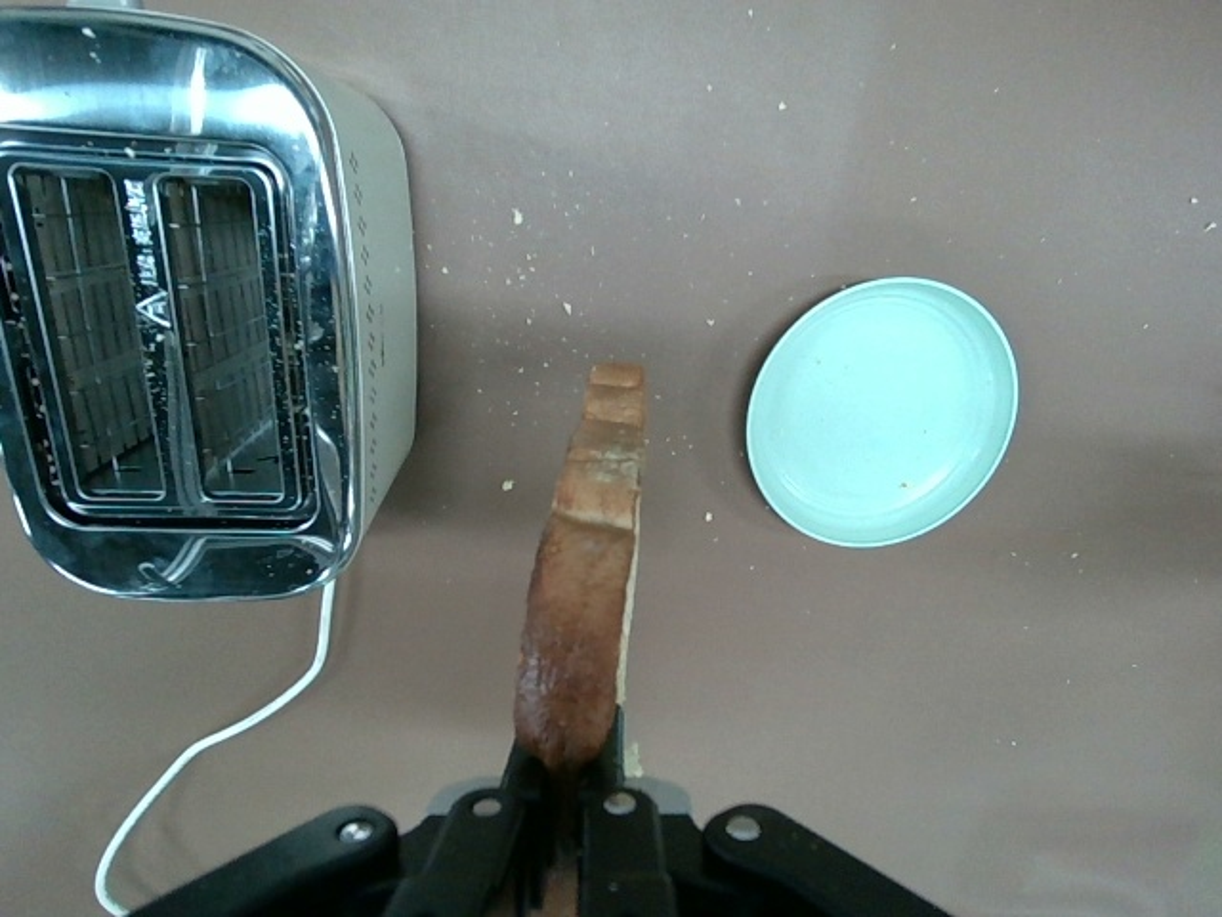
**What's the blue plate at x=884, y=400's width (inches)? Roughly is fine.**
8 inches

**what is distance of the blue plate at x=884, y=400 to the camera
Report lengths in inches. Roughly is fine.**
21 inches

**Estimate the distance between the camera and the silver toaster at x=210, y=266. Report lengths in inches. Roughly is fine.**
13 inches

